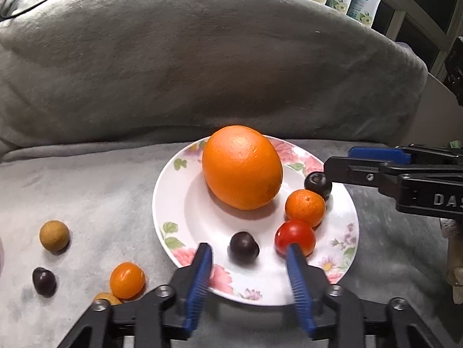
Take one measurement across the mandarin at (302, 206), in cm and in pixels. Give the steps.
Physical size ≈ 3.6 cm
Endpoints: (286, 201), (324, 213)
Apparent size = √((324 − 286)² + (213 − 201)²) = 40 px
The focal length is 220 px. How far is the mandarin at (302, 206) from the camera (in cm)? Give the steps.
Distance from the camera = focal length × physical size ÷ apparent size = 220 × 3.6 ÷ 40 = 19.8 cm
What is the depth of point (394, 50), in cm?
23.0
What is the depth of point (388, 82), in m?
0.271
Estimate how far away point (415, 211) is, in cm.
9.5
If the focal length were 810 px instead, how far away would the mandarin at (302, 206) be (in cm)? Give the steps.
Distance from the camera = focal length × physical size ÷ apparent size = 810 × 3.6 ÷ 40 = 72.9 cm
